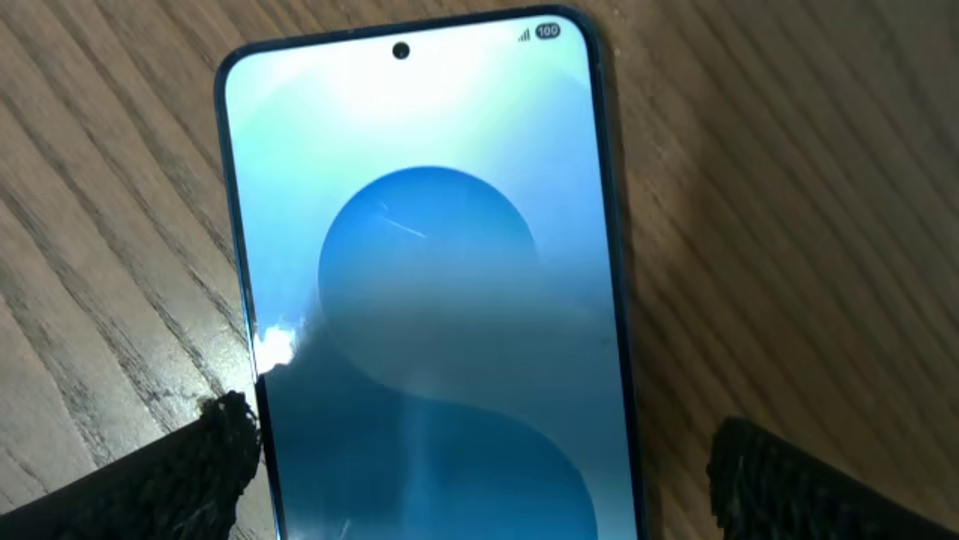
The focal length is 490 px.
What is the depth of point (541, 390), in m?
0.101
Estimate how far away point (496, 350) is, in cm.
10.1
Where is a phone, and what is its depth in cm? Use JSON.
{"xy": [414, 137], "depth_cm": 9.9}
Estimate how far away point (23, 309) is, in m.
0.106
